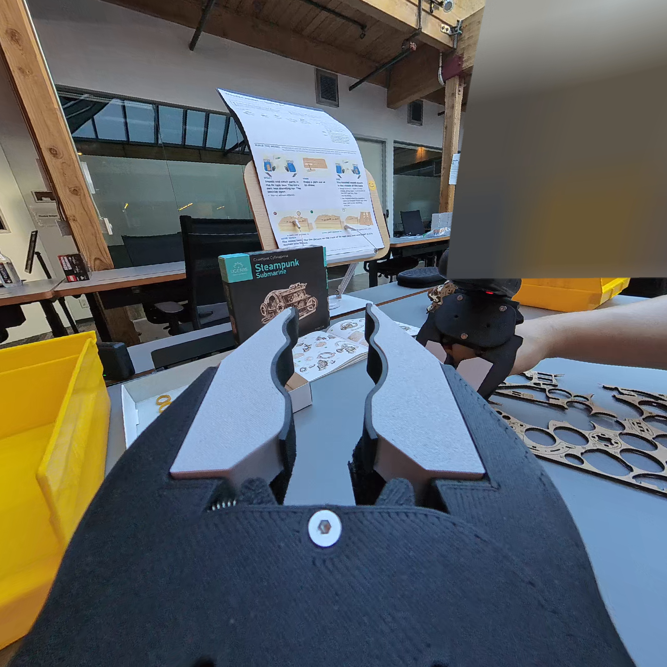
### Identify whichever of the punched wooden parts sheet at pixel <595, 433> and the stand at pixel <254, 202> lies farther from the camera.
The stand.

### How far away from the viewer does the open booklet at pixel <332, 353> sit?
About 46.3 centimeters.

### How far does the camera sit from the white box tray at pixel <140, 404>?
About 37.6 centimeters.

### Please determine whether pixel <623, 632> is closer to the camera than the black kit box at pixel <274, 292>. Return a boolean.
True

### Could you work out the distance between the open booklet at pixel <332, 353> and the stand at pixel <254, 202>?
About 34.2 centimeters.

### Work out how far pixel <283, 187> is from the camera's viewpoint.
About 58.3 centimeters.

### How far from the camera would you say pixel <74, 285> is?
About 139.4 centimeters.

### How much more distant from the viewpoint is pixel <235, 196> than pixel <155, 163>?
About 60.9 centimeters.

